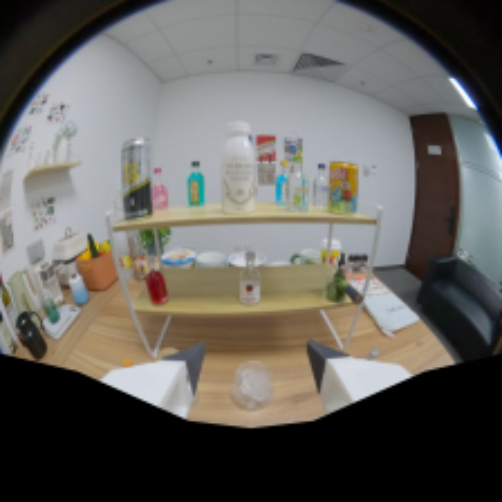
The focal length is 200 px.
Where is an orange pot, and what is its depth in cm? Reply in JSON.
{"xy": [97, 270], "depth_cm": 60.7}
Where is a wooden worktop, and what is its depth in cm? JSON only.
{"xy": [292, 352], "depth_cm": 42.6}
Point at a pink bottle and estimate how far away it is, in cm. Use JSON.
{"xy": [160, 189], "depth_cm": 38.1}
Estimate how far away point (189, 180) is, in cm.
37.8
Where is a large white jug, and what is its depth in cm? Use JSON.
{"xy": [238, 169], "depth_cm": 27.2}
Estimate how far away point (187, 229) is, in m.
2.127
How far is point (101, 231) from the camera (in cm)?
105.9
